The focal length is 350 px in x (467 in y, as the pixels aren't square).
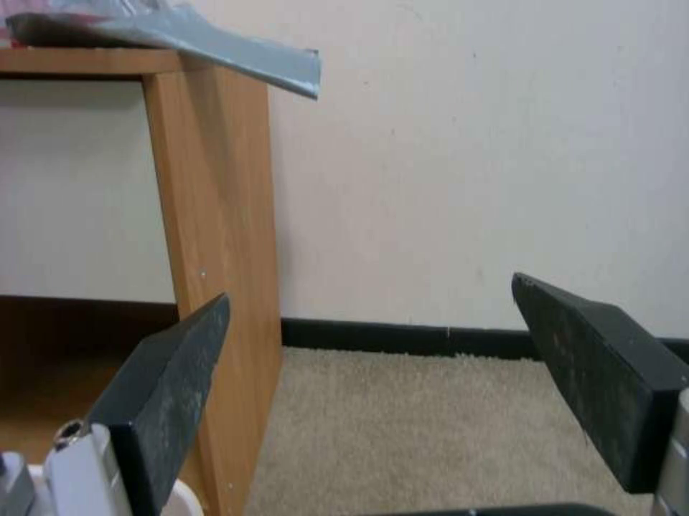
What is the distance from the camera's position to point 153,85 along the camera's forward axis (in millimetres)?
268

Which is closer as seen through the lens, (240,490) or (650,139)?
(240,490)

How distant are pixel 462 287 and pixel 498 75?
0.31 meters

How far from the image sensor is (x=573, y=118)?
61.2 cm

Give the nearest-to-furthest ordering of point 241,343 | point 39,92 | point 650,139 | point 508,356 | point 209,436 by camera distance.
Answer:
1. point 39,92
2. point 209,436
3. point 241,343
4. point 650,139
5. point 508,356

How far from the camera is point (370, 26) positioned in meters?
0.57

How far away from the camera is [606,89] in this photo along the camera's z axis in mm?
596

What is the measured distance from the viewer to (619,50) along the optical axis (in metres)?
0.58

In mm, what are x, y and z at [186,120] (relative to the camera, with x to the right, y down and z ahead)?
(-144, -96, 316)

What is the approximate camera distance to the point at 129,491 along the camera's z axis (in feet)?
0.24

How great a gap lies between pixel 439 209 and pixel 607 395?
0.61 metres

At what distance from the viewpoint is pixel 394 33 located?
57.5cm

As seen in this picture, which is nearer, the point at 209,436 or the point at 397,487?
the point at 209,436

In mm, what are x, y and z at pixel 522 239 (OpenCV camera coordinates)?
(345, -32, 688)

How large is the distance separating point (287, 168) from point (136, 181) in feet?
1.21

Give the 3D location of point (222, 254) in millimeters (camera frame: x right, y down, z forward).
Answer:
(-143, -6, 403)

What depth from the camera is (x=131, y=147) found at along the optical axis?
0.28 meters

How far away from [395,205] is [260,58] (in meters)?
0.40

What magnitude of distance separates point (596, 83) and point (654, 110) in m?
0.11

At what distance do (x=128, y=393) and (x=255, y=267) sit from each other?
470 millimetres

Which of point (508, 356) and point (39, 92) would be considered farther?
point (508, 356)

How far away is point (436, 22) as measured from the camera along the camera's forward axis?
0.57 m

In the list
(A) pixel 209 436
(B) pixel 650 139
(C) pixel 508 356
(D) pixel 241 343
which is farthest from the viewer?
(C) pixel 508 356
